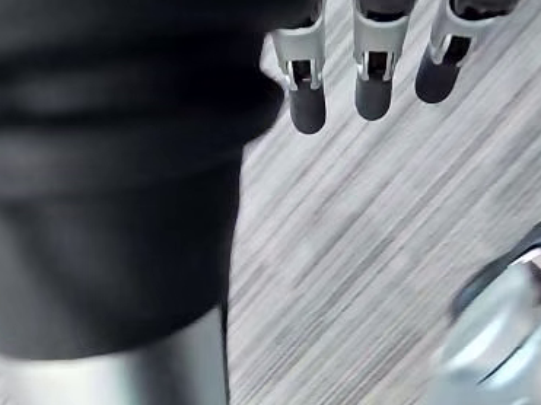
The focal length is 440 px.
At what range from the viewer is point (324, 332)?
708 millimetres

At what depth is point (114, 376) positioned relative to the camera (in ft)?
0.21

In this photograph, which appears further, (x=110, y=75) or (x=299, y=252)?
(x=299, y=252)

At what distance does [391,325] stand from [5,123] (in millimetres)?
659

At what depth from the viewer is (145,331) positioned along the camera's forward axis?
0.210ft

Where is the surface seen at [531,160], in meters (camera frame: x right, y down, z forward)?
(0.334, -0.054, 0.531)

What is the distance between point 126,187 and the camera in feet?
0.18

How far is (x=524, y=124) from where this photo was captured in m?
0.53

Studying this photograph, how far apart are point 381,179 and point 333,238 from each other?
12.1 cm

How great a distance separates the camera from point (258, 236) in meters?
0.77

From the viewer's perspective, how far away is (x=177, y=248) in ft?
0.20

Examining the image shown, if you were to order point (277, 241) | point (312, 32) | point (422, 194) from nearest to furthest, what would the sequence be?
point (312, 32) < point (422, 194) < point (277, 241)

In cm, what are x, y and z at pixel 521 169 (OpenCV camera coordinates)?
(32.4, -4.3, 53.7)

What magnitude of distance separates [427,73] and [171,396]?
0.16 m

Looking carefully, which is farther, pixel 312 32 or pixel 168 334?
pixel 312 32

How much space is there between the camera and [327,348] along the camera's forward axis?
709mm

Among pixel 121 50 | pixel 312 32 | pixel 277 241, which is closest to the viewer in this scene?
pixel 121 50

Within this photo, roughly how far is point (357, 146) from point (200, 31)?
619 millimetres

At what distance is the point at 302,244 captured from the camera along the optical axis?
71.6 centimetres

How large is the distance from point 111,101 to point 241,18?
0.02 meters

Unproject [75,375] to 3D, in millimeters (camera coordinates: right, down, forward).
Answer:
(-27, 24, 65)

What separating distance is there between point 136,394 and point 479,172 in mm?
585

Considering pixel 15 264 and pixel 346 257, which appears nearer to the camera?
pixel 15 264
